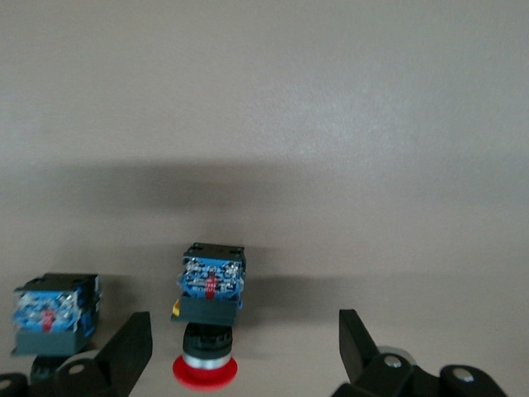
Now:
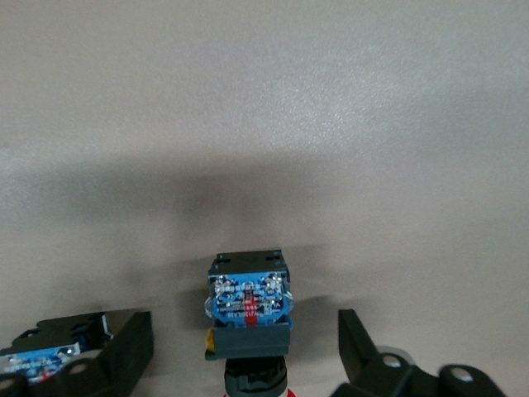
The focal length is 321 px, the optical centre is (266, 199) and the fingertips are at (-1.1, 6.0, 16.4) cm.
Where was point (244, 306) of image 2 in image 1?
[206, 283]
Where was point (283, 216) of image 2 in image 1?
[250, 222]
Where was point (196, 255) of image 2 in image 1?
[177, 240]
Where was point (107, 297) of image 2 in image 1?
[102, 262]
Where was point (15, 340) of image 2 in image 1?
[27, 283]
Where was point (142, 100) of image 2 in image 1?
[155, 116]
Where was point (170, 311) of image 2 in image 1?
[150, 278]
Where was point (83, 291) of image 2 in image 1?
[83, 255]
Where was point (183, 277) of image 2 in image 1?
[164, 254]
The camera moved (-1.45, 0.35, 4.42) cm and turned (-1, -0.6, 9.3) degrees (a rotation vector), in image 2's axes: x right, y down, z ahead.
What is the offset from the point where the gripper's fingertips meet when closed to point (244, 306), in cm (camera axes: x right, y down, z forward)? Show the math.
In image 1: (206, 283)
Lens distortion: small
Corrected for the turn = (206, 283) rotated by (1, 0.6, -9.3) degrees = (224, 285)
Shift in y = 285 − 306 = -21 px
Pixels from centre = 285 − 199 = 86 px
Depth = (focal length × move down − pixels from centre × move ahead) / shift = (321 × 0.35 − 86 × 4.42) / (-21) = (112.35 − 380.12) / (-21) = -267.77 / (-21) = 12.8 cm
Right of the camera = (x − centre x) × depth / focal length = (244 − 266) × 12.8 / 321 = -0.9 cm
Down from the camera = (y − centre y) × depth / focal length = (306 − 199) × 12.8 / 321 = 4.3 cm
Offset = (right, down, depth) − fingertips = (-0.9, 4.3, 12.8) − (-1.1, 6.0, 16.4) = (0.2, -1.7, -3.6) cm
Between the fingers? no
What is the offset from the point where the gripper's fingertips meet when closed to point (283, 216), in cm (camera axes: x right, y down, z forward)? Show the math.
In image 1: (250, 222)
Lens distortion: small
Corrected for the turn = (250, 222) rotated by (1, 0.6, -9.3) degrees = (257, 218)
Shift in x = 257 − 283 = -26 px
Pixels from centre = 257 − 266 = -9 px
Depth = (focal length × move right − pixels from centre × move ahead) / shift = (321 × (-1.45) − (-9) × 4.42) / (-26) = (-465.45 − (-39.78)) / (-26) = -425.67 / (-26) = 16.4 cm
Right of the camera = (x − centre x) × depth / focal length = (283 − 266) × 16.4 / 321 = 0.9 cm
Down from the camera = (y − centre y) × depth / focal length = (216 − 199) × 16.4 / 321 = 0.9 cm
Offset = (right, down, depth) − fingertips = (0.9, 0.9, 16.4) − (-1.1, 6.0, 16.4) = (2.0, -5.1, 0.0) cm
Between the fingers? no
